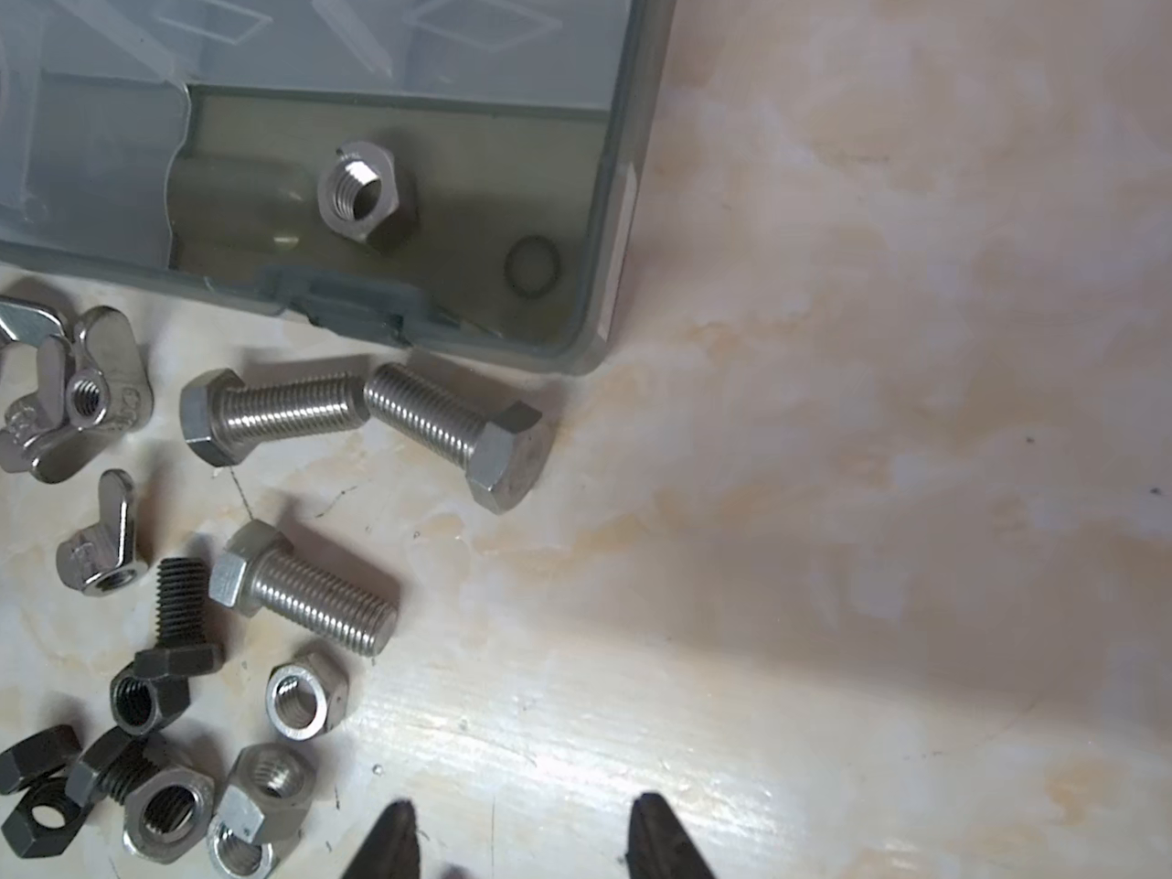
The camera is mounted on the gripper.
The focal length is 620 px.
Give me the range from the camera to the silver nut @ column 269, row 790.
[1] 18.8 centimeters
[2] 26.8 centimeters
[1]
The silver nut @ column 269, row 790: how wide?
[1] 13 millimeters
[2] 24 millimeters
[2]
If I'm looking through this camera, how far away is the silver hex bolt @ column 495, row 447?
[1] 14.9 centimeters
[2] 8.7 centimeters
[1]
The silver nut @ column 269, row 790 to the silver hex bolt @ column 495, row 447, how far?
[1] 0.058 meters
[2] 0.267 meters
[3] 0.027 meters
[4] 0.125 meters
[4]
